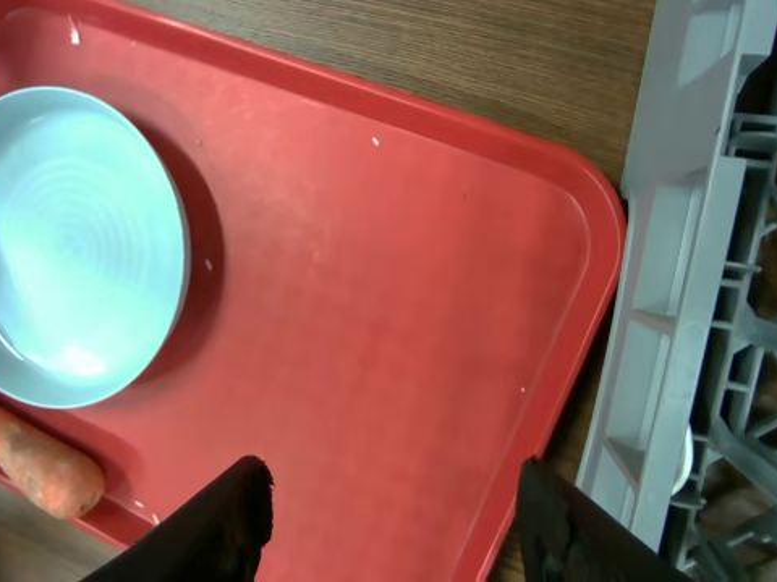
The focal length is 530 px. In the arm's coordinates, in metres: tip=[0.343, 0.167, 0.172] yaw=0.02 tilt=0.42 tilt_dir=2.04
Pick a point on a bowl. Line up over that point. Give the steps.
Bowl: at (57, 228)
Spot straight below the gripper: (459, 339)
Gap right in the image ≈ -0.244 m
Gap up in the image ≈ 0.059 m
Image right, in the arm's axes = (cos(yaw), sin(yaw)) = (cos(0.02), sin(0.02)) = (1.000, 0.020)
Image up, in the arm's axes = (-sin(yaw), cos(yaw)) = (-0.020, 1.000)
Move = gap right × image right + gap up × image up = -0.244 × (1.000, 0.020) + 0.059 × (-0.020, 1.000) = (-0.245, 0.054) m
Goal = tip + move = (0.343, 0.167) + (-0.245, 0.054) = (0.098, 0.221) m
Distance to move = √((-0.245)² + 0.054²) = 0.251 m
Lined up before the move (within 0.02 m)? 0.251 ≥ 0.02, so no
